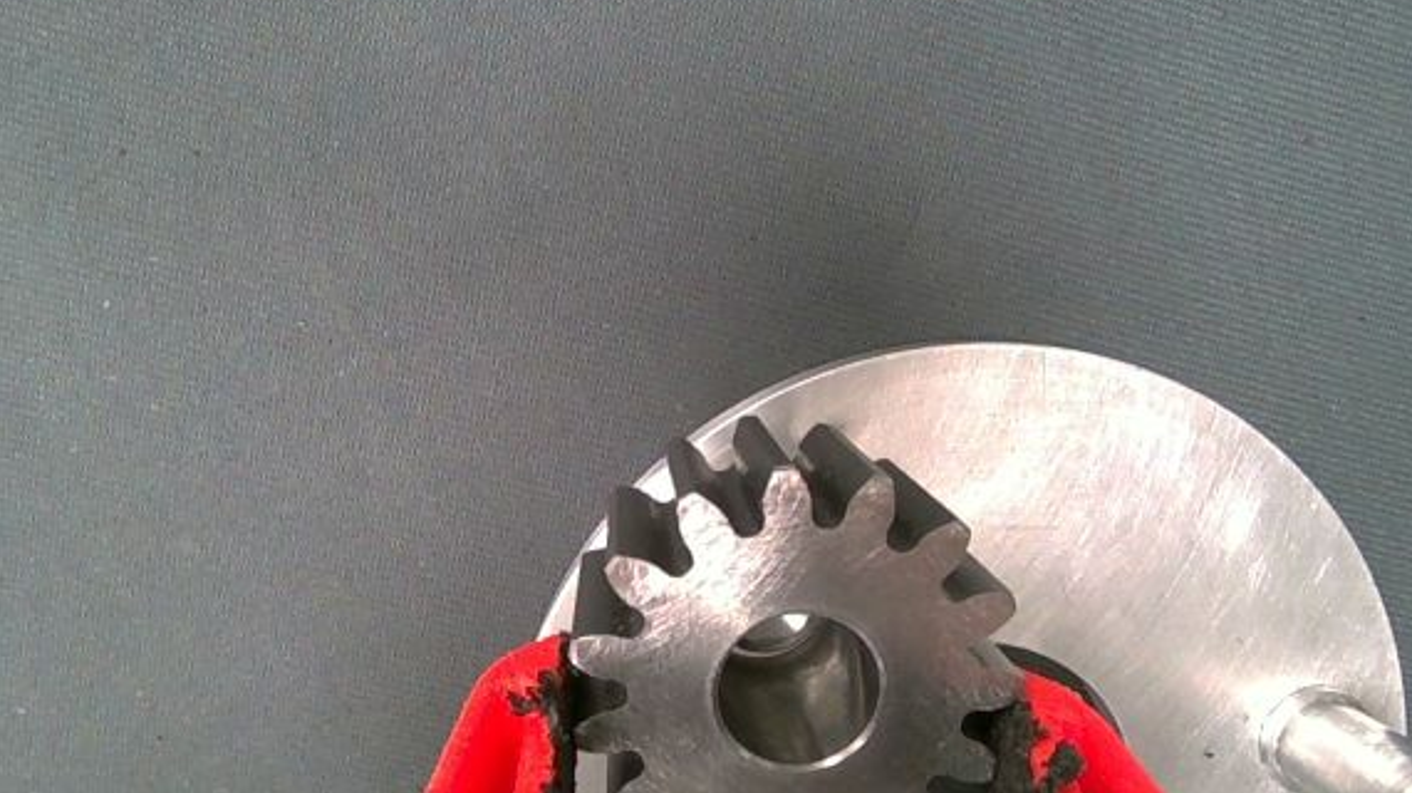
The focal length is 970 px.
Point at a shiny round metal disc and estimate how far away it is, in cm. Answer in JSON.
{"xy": [1177, 563], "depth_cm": 13.6}
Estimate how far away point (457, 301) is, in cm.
13.2
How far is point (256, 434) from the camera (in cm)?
13.3
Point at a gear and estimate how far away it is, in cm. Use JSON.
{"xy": [786, 655], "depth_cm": 9.8}
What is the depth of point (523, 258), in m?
0.132
